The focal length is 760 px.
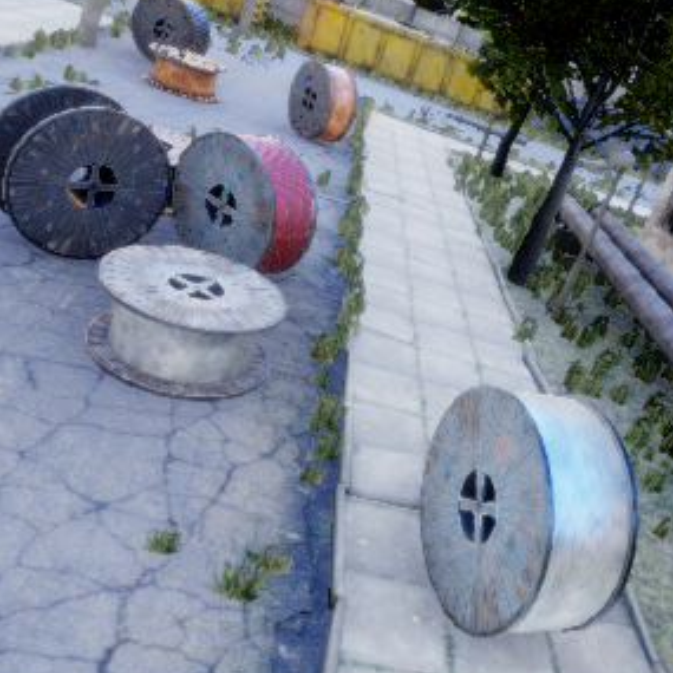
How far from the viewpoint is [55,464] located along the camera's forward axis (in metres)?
7.15

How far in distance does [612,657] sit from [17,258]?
8.43 meters

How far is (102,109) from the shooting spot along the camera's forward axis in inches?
388

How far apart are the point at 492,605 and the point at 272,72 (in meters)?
26.8

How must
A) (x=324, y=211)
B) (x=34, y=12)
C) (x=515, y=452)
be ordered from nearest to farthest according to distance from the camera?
(x=515, y=452), (x=324, y=211), (x=34, y=12)

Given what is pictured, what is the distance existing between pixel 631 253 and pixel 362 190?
648 cm

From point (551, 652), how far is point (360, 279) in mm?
7039

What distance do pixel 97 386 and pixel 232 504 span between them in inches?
83.4

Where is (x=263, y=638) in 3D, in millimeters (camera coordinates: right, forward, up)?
(-506, 5957, -2298)

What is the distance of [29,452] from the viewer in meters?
7.19

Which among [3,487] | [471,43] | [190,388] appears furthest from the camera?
[471,43]

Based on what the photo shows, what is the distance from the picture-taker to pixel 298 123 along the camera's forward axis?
21.4 m

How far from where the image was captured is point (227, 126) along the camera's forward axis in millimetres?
19827

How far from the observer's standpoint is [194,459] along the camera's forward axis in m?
7.70

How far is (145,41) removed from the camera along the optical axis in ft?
77.3

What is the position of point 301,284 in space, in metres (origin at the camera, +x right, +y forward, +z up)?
(-0.47, 12.25, 0.84)

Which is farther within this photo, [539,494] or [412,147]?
[412,147]

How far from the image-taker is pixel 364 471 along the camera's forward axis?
8.24 m

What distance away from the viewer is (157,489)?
718cm

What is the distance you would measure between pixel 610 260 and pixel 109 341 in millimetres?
10510

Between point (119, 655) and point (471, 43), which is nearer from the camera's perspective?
point (119, 655)

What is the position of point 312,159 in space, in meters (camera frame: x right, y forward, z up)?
(-0.46, 19.60, 4.56)

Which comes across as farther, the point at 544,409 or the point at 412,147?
the point at 412,147
